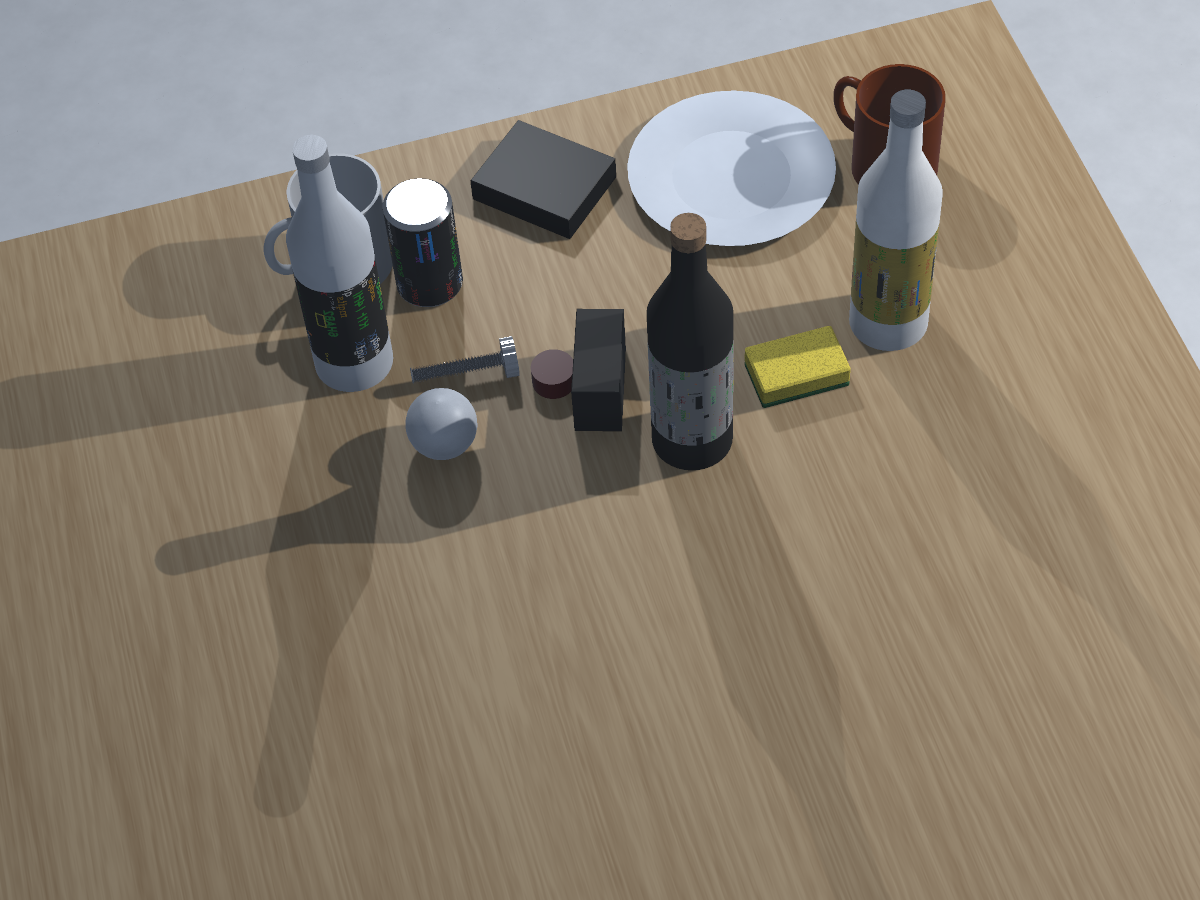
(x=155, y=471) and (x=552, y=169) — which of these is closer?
(x=155, y=471)

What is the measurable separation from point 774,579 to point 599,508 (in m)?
0.177

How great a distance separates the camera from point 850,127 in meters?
2.398

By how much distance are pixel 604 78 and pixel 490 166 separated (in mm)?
1051

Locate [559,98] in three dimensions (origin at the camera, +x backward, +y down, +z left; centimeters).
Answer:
(-338.0, -50.2, 5.8)

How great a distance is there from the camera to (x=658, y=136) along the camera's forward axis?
2.421 metres

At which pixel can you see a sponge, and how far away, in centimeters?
(797, 366), 222.5 centimeters

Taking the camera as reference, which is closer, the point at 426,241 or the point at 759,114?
the point at 426,241

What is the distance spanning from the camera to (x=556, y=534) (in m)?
2.159

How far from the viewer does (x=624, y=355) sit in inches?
88.72

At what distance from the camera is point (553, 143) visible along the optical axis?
7.870ft

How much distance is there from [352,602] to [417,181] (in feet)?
1.363

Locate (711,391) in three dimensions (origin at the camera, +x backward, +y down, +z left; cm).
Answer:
(-210.1, -5.2, -9.9)

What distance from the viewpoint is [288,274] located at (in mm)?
2318

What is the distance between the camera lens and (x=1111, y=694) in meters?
2.039

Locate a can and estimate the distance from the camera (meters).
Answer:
[423,242], 2.237 meters

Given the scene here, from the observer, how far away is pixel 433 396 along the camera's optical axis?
2174 mm

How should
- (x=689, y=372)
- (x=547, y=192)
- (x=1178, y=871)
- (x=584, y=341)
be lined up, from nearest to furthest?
(x=1178, y=871), (x=689, y=372), (x=584, y=341), (x=547, y=192)

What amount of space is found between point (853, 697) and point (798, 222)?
1.737 feet
